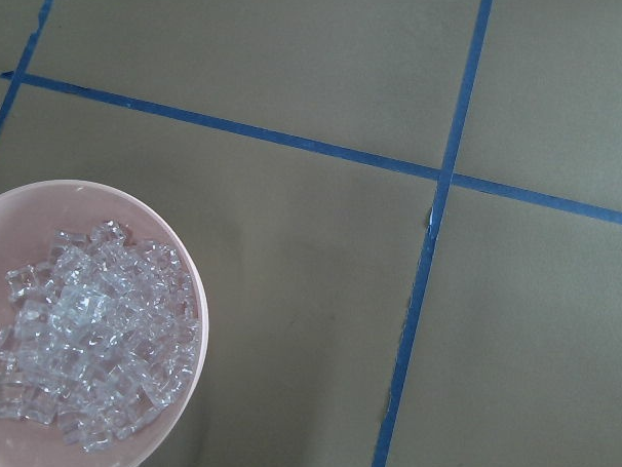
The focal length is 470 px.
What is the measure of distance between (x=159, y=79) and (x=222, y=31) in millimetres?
73

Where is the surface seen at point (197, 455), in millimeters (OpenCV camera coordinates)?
(-89, 175, 376)

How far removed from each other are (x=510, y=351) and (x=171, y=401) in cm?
26.2

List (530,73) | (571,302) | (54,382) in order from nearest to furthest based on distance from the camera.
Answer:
(54,382) → (571,302) → (530,73)

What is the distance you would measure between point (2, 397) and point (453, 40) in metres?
0.468

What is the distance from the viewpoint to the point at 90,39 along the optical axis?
449 mm

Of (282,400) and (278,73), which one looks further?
(278,73)

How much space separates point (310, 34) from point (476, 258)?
0.249 m

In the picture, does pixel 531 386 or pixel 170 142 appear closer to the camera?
pixel 531 386

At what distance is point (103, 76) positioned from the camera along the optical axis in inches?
17.37

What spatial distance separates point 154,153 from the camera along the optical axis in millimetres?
424

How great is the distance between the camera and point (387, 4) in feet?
1.428

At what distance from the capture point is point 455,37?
425mm

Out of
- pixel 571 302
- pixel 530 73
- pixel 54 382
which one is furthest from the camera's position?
pixel 530 73

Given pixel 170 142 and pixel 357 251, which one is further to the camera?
pixel 170 142

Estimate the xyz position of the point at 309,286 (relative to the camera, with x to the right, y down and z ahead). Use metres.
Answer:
(-0.001, 0.044, 0.394)

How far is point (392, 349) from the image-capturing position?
0.381m

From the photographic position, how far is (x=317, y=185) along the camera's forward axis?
409mm

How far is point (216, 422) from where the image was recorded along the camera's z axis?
0.380 metres

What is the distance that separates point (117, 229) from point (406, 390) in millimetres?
260

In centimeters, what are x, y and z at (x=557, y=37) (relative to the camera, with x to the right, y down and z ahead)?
(22.0, -17.5, 41.9)

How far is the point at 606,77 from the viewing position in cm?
40.9

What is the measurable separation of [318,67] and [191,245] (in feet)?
0.642
